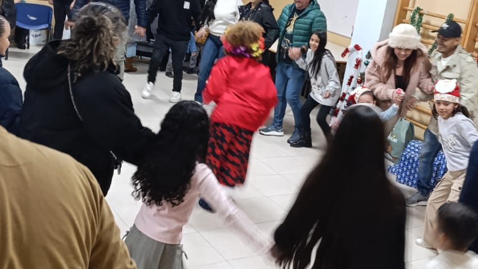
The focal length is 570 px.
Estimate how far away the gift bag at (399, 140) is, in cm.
502.0
